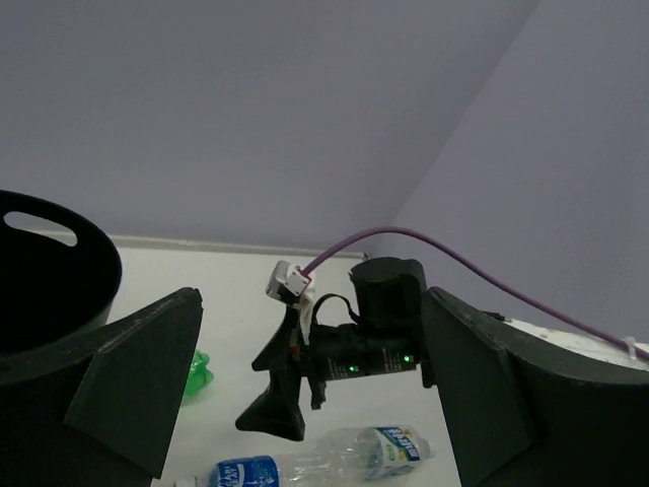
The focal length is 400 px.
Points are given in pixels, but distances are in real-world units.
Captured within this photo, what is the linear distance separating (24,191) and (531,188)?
3.090ft

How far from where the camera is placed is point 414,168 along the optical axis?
3.357 ft

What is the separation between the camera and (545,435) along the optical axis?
6.7 centimetres

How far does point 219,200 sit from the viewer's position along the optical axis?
2.668 ft

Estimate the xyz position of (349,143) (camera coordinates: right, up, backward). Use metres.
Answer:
(0.048, 0.231, -0.868)

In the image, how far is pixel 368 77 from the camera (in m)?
0.78

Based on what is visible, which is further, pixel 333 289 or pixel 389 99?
pixel 333 289

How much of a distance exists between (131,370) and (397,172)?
95.9 cm

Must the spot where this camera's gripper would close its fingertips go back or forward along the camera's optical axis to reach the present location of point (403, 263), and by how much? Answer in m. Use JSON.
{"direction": "forward", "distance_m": 0.245}

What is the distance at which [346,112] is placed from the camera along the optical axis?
80.9cm

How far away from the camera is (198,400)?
0.56 metres

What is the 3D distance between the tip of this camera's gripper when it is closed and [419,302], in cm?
24.8

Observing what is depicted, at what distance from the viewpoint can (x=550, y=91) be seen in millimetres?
807

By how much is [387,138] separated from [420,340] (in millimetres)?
630

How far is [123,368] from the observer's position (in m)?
0.09

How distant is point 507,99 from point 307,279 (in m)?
0.74

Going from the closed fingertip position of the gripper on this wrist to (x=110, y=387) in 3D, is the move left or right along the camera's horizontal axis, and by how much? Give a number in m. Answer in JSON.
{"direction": "left", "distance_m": 0.042}

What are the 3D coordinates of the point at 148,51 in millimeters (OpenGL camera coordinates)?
(-262, 290, -576)

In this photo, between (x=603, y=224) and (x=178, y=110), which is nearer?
(x=178, y=110)

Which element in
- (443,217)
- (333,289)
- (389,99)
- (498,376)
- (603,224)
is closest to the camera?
(498,376)

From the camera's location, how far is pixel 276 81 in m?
0.70

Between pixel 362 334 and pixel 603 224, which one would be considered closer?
pixel 362 334

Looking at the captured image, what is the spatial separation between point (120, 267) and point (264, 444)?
1.128 ft

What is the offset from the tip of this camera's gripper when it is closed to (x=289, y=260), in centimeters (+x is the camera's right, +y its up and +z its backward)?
(-8.4, -1.0, -80.0)

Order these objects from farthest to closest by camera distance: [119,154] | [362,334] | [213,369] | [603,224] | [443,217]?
[443,217], [603,224], [119,154], [213,369], [362,334]

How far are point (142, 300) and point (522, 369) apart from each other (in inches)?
26.66

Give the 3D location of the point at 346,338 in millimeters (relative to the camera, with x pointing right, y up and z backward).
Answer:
(19, -91, -406)
